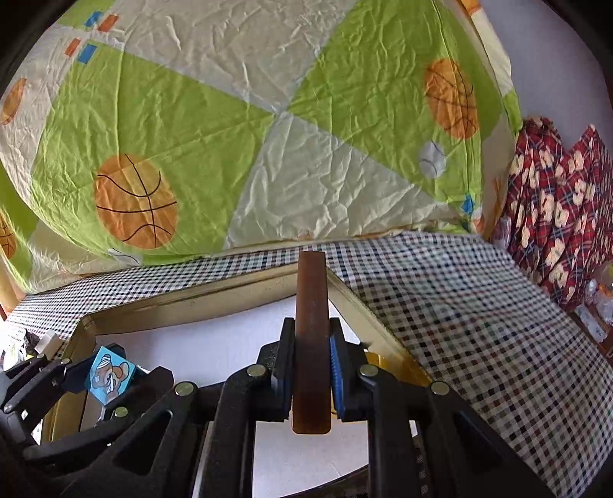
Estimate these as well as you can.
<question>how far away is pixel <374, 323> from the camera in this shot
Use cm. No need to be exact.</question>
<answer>17 cm, roughly.</answer>
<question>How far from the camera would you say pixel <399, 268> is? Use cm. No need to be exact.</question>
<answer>30 cm from the camera.</answer>
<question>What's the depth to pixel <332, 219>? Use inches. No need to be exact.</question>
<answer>Looks like 14 in.</answer>
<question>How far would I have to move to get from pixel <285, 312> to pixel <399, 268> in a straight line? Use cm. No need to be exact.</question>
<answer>Just about 17 cm.</answer>
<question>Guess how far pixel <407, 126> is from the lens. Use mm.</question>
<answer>Maybe 305 mm.</answer>
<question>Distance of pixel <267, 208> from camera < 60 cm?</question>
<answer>yep</answer>
